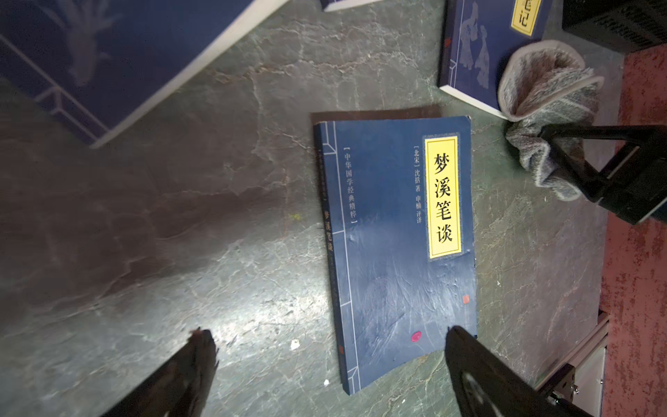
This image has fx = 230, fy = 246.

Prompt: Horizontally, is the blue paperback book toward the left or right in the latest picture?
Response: left

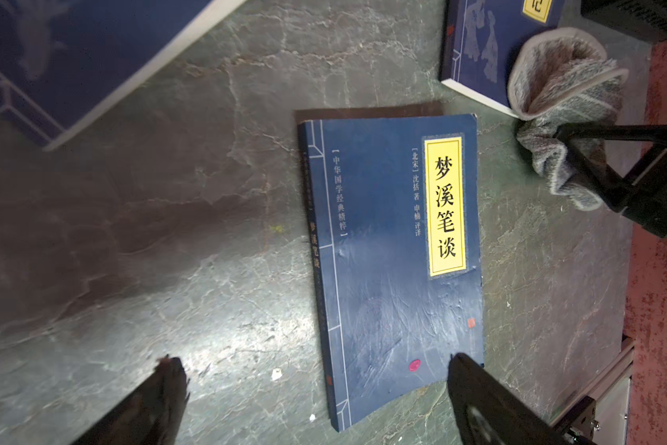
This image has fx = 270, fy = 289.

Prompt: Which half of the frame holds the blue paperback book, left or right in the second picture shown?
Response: left

